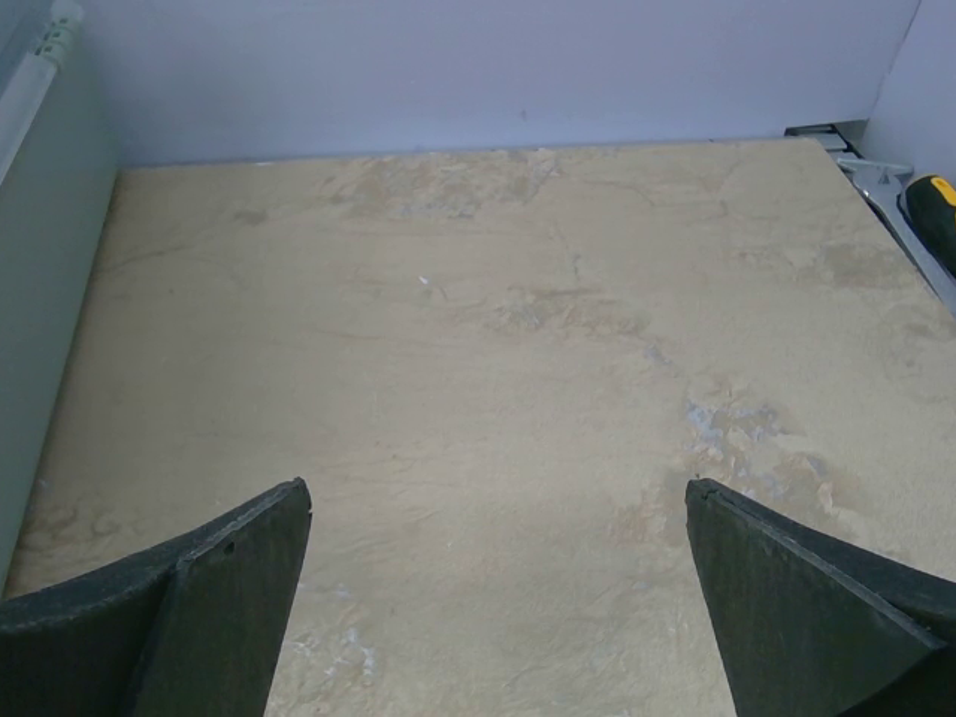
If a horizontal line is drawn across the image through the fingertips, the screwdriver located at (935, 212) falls above it.
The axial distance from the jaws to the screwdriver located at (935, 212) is 269mm.
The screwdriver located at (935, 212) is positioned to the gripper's right.
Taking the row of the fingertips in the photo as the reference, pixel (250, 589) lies below it.
